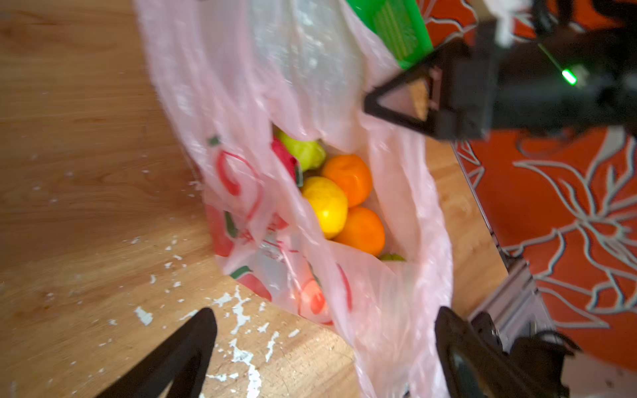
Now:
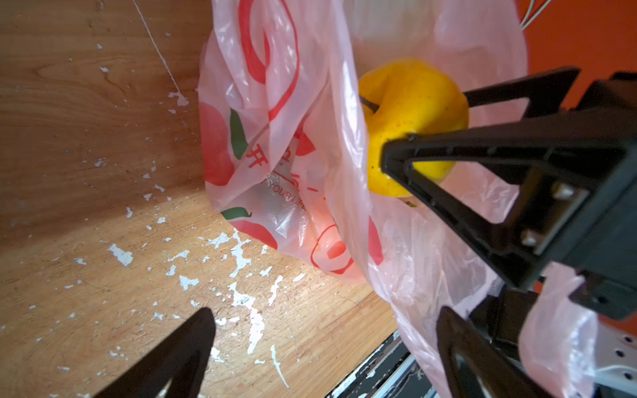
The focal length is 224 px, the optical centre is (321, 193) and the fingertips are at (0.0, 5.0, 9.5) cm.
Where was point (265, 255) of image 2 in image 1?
[263, 311]
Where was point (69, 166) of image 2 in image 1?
[113, 245]
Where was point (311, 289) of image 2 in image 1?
[306, 344]
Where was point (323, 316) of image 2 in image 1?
[319, 373]
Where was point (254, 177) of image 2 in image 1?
[248, 250]
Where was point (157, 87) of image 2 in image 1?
[181, 179]
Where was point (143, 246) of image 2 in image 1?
[161, 307]
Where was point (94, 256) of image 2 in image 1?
[123, 317]
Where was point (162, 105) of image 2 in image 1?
[183, 192]
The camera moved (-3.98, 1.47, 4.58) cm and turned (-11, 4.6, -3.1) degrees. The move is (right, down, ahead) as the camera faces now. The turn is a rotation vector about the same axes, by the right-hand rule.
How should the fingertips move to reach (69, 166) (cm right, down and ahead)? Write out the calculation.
In image 1: (113, 245)
Lens distortion: small, but non-square pixels can throw off triangulation
Depth by eye ≈ 17.6 cm
Right of the camera ≈ -20.0 cm
Down from the camera ≈ -2.0 cm
From the fingertips = (right, down, depth) − fingertips = (-20.0, -2.0, 17.6) − (0.0, 5.0, 9.5) = (-20.0, -7.0, 8.1) cm
Between the fingers? no
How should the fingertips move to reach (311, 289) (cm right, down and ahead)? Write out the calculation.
In image 1: (306, 344)
Lens distortion: small
Corrected for the turn = (306, 344) rotated by (11, -4.6, 3.1) degrees = (284, 288)
Parallax in x = 284 − 311 = -27 px
Pixels from centre = 284 − 321 = -37 px
Depth = (focal length × move right − pixels from centre × move ahead) / parallax = (224 × (-3.98) − (-37) × 4.58) / (-27) = (-891.52 − (-169.46)) / (-27) = -722.06 / (-27) = 26.7 cm
Right of the camera ≈ -1.2 cm
Down from the camera ≈ 10.8 cm
From the fingertips = (right, down, depth) − fingertips = (-1.2, 10.8, 26.7) − (0.0, 5.0, 9.5) = (-1.2, 5.8, 17.2) cm
Between the fingers? no
